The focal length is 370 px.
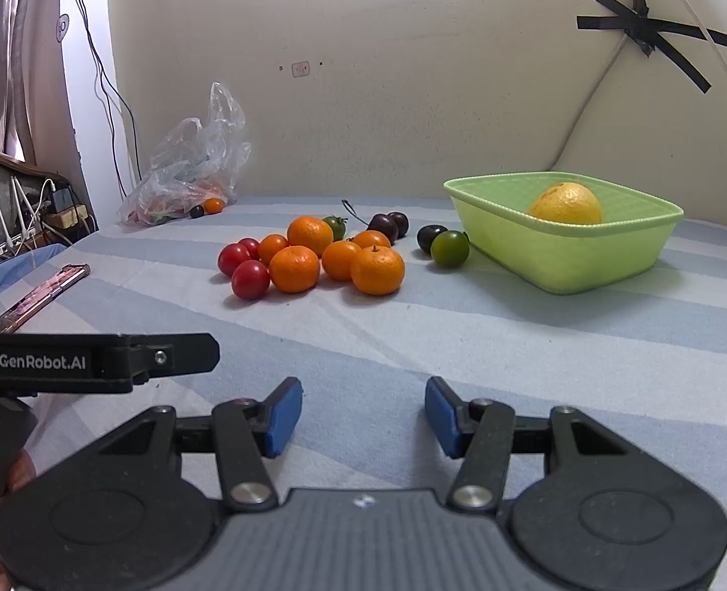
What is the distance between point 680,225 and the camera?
0.34 meters

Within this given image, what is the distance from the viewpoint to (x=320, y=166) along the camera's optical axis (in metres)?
0.59

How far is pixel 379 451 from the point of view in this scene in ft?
0.48

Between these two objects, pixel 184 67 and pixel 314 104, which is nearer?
pixel 314 104

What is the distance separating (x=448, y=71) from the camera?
0.43m

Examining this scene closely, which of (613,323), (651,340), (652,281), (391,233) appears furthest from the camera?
(391,233)

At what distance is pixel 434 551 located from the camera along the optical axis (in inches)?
1.73

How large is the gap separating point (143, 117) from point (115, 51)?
0.23 m

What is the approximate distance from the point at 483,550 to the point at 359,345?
17.1 cm

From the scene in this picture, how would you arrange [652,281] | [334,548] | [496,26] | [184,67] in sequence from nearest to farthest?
[334,548]
[652,281]
[496,26]
[184,67]

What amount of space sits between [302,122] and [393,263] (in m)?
0.42

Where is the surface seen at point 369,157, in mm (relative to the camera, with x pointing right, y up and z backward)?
(9, 209, -544)

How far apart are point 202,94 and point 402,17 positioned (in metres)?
0.42

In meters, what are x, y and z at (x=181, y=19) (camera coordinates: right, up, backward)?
(-0.366, 0.558, -0.539)

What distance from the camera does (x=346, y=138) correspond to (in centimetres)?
54.4

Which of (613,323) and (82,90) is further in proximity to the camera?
(82,90)

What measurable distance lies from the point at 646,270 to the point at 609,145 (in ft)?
0.77

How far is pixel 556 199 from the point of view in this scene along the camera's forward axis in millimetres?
233

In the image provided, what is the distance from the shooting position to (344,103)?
51.6 centimetres

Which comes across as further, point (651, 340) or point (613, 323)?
point (613, 323)

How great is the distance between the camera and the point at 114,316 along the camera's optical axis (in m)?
0.28

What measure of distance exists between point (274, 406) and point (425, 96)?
0.49 metres

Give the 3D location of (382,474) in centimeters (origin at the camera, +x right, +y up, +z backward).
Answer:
(0.7, -7.0, -13.6)
